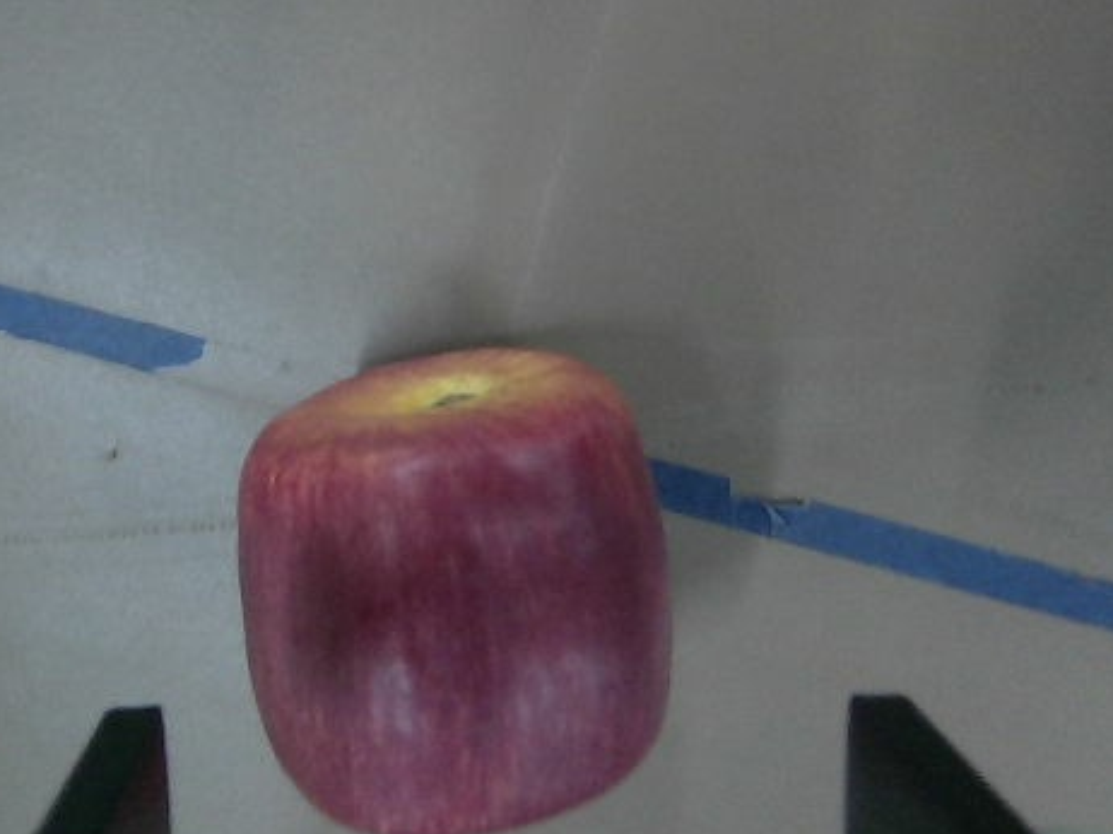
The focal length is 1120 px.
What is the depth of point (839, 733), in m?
0.231
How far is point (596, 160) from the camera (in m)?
0.214
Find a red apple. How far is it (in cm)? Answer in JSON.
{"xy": [456, 562], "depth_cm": 16.1}
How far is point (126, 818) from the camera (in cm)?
12.7
